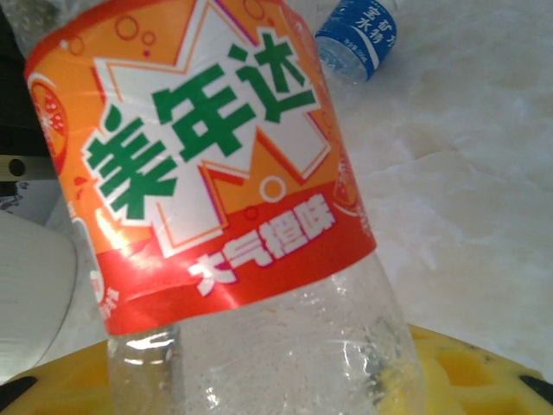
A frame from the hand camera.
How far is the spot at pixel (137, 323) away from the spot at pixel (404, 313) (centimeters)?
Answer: About 21.6 cm
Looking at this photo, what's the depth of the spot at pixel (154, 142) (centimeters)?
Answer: About 5.6 cm
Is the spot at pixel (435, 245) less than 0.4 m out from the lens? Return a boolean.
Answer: True
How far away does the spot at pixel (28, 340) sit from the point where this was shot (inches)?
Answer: About 16.9 in
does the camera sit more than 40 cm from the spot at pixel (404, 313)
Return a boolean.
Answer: False
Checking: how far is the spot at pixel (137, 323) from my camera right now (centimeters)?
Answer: About 6.0 cm
